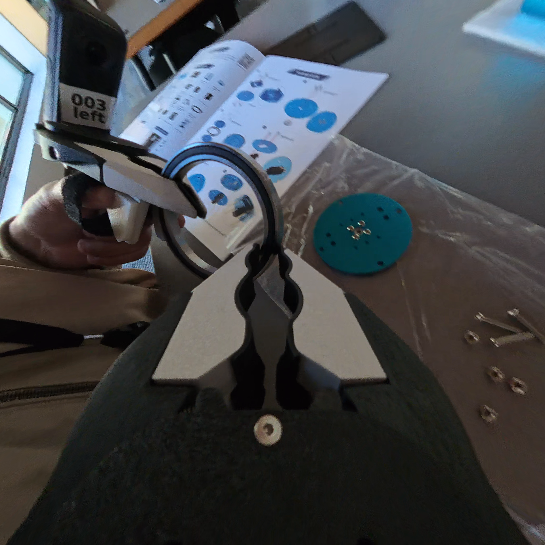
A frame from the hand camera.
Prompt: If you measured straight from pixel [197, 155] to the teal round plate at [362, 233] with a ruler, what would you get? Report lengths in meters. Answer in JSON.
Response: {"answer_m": 0.144}

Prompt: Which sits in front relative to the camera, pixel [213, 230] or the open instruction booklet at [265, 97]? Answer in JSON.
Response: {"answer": "pixel [213, 230]"}

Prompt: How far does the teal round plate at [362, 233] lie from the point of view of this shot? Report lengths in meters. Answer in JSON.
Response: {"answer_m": 0.200}

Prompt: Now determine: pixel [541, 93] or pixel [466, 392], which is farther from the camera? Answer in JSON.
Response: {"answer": "pixel [541, 93]"}

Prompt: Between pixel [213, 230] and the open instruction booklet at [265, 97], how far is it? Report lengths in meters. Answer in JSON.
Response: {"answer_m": 0.216}

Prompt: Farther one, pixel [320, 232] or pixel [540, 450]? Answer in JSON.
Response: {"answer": "pixel [320, 232]"}

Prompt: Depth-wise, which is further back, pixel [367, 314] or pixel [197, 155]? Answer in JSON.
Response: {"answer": "pixel [197, 155]"}

